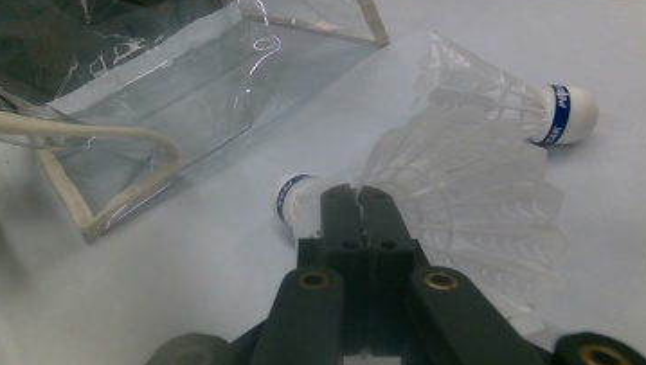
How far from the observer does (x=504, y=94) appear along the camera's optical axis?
165mm

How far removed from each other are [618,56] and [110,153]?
32.7 cm

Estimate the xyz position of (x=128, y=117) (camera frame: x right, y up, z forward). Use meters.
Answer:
(-0.163, 0.054, 0.327)

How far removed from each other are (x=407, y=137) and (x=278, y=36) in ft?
0.904

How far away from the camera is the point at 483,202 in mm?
114

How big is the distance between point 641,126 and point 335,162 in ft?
0.468

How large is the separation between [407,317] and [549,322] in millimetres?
59

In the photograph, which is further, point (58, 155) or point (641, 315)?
point (58, 155)

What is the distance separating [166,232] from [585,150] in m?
0.209

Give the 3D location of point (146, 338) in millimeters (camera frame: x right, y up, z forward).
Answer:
(-75, -67, 163)

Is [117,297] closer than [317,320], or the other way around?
[317,320]

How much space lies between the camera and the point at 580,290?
0.426ft

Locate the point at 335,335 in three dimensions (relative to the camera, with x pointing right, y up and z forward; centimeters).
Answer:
(0.2, -2.2, 5.6)

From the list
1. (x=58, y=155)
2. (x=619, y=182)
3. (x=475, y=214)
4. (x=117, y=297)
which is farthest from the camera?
(x=58, y=155)

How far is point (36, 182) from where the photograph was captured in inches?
11.34

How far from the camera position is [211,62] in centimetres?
36.7

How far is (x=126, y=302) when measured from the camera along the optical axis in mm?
181

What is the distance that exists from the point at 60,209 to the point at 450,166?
0.829 ft

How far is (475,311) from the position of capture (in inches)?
2.40

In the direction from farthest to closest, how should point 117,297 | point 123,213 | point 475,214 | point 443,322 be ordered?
point 123,213 → point 117,297 → point 475,214 → point 443,322

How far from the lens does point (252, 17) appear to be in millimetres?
413

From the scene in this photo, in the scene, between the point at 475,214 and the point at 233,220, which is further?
the point at 233,220

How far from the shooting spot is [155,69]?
394 mm
